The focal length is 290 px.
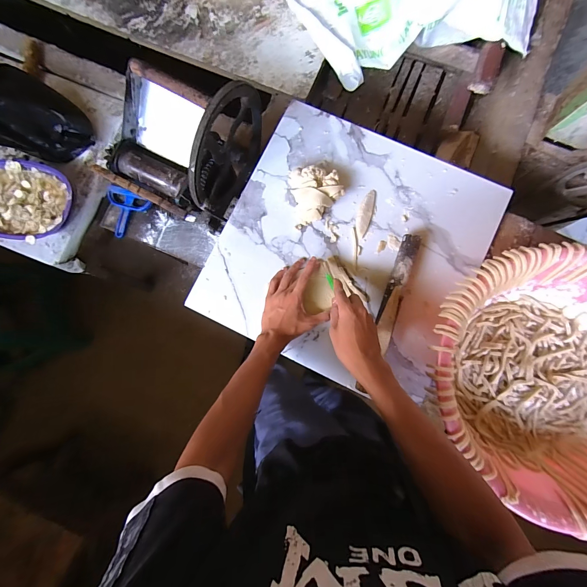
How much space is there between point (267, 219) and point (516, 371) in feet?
1.799

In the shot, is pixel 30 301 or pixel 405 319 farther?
pixel 30 301

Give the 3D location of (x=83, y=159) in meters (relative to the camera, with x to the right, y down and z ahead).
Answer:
(-0.640, -0.410, 0.897)

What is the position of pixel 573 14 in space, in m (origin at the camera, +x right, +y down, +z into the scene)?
(1.070, -1.066, 1.123)

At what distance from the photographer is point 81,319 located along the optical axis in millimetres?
1458

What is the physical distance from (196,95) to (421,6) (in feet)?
2.180

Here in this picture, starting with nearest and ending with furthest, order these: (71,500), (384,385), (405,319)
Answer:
(384,385) → (405,319) → (71,500)

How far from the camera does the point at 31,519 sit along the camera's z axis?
0.923 meters

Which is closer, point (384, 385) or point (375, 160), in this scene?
point (384, 385)

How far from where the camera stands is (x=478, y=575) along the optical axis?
0.860 feet

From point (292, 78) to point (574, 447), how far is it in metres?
1.096

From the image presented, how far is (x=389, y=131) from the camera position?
1.027 meters

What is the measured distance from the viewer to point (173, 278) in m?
1.508

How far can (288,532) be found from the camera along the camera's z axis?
279 millimetres

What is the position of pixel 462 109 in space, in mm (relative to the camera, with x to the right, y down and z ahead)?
(551, -599, 957)

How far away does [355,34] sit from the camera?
813 mm

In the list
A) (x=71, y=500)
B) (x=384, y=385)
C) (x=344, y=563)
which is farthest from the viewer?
(x=71, y=500)

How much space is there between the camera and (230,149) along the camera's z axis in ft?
1.995

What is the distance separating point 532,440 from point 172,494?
0.611 meters

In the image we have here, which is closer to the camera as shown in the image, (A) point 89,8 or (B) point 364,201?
(B) point 364,201

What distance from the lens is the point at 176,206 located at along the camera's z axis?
0.615 metres

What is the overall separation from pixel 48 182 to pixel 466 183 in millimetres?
1081

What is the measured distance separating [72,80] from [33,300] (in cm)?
92.3
